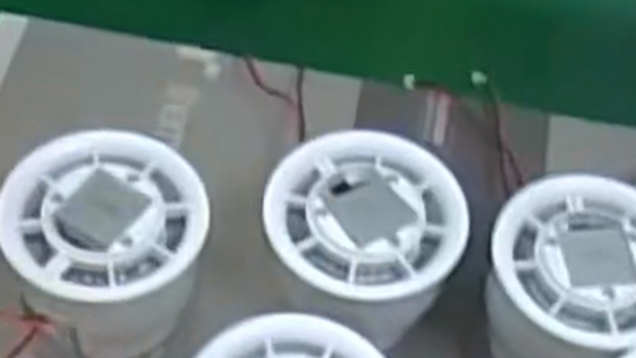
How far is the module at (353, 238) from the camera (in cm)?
35.1
